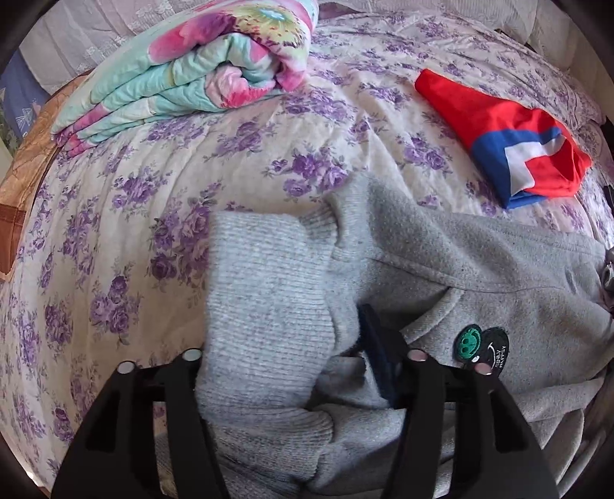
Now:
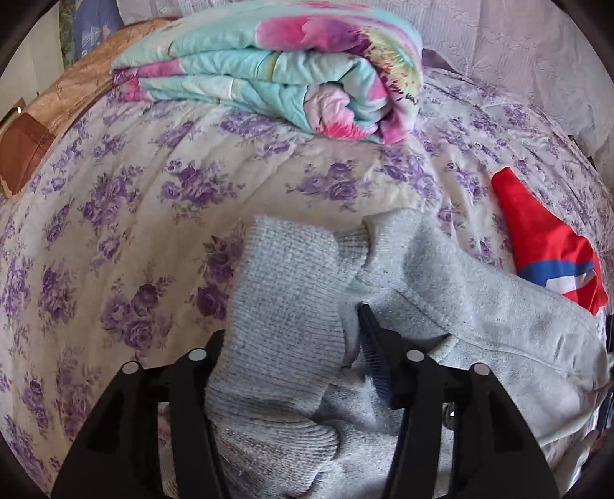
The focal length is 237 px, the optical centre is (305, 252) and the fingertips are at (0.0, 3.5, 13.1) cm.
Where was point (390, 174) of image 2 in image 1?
[292, 111]
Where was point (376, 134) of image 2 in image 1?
[276, 87]
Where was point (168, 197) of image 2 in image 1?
[118, 206]
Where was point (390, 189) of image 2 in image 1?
[293, 122]
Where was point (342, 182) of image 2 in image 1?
[248, 135]
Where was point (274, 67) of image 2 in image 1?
[173, 74]
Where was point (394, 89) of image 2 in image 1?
[270, 43]
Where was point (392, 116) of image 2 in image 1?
[282, 66]
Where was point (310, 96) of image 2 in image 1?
[208, 83]
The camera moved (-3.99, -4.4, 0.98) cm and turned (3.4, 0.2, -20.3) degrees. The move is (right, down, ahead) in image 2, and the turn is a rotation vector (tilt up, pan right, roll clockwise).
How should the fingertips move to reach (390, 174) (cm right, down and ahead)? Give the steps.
In image 1: (292, 111)
Lens distortion: large, but it has little effect on this depth
Corrected for the turn = (292, 111) rotated by (-3.4, -0.2, 20.3) degrees = (337, 133)
Parallax in x = 337 − 390 = -53 px
Pixels from centre = 337 − 305 = 32 px
Depth = (focal length × move right − pixels from centre × move ahead) / parallax = (237 × (-3.99) − 32 × 0.98) / (-53) = (-945.63 − 31.36) / (-53) = -976.99 / (-53) = 18.4 cm
Right of the camera ≈ 7.2 cm
Down from the camera ≈ -6.6 cm
Offset = (right, down, depth) − fingertips = (7.2, -6.6, 18.4) − (0.0, 3.5, 13.1) = (7.2, -10.1, 5.3) cm
If I closed now, would that point be between the fingertips? no
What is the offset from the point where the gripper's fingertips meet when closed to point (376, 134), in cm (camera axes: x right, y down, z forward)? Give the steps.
In image 1: (276, 87)
Lens distortion: too large to triangulate
Estimated depth ≈ 19.9 cm
Right of the camera ≈ 6.8 cm
Down from the camera ≈ -11.3 cm
Offset = (right, down, depth) − fingertips = (6.8, -11.3, 19.9) − (0.0, 3.5, 13.1) = (6.8, -14.8, 6.8) cm
If I closed now, would that point be between the fingertips? no
